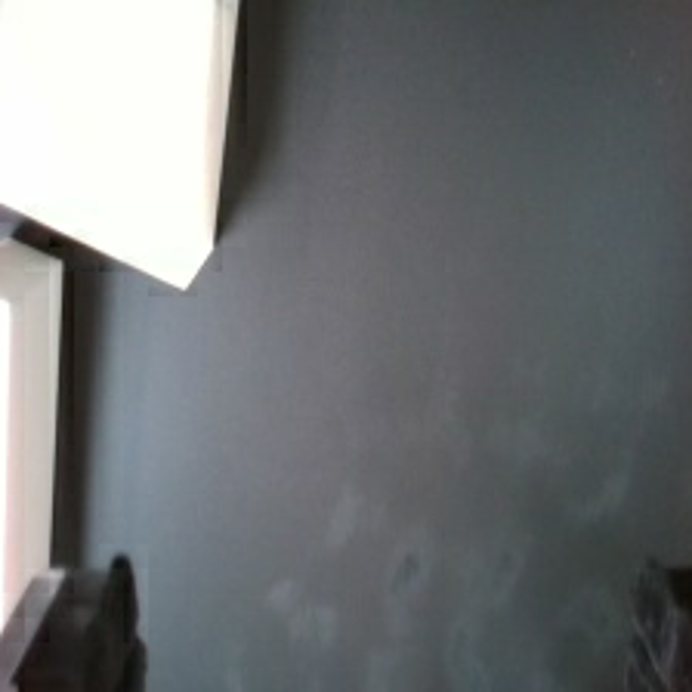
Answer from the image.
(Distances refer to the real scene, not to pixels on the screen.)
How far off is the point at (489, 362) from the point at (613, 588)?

8.0 centimeters

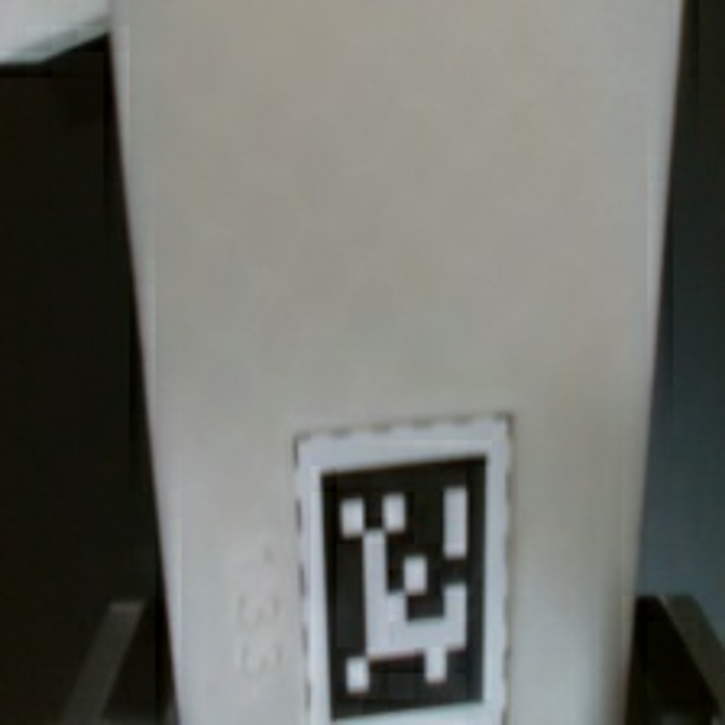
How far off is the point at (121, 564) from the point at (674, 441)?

26.7 centimeters

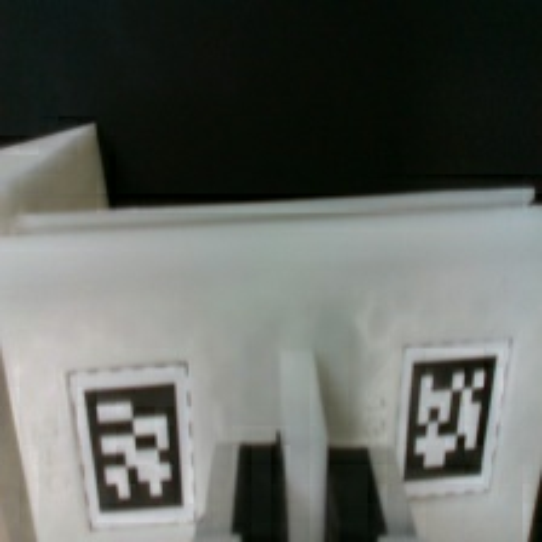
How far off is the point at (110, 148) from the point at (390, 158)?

9.9 centimeters

